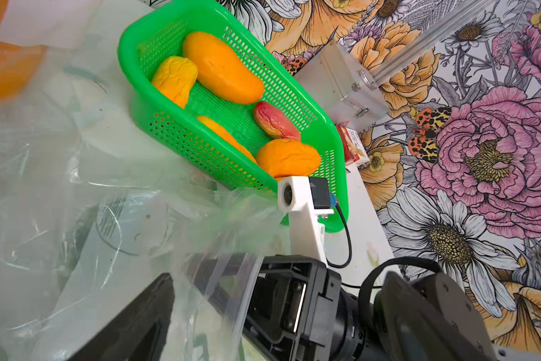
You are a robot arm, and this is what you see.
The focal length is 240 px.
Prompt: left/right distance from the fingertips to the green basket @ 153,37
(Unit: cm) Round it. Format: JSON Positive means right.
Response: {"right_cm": -15}

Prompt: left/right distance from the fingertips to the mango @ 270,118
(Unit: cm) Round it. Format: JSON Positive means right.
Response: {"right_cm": -2}

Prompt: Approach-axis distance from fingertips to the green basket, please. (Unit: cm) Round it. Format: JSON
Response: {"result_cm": 25}

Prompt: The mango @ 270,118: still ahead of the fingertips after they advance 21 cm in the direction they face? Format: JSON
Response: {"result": true}

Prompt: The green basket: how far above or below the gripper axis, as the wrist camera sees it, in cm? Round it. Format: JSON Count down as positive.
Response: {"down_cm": -8}

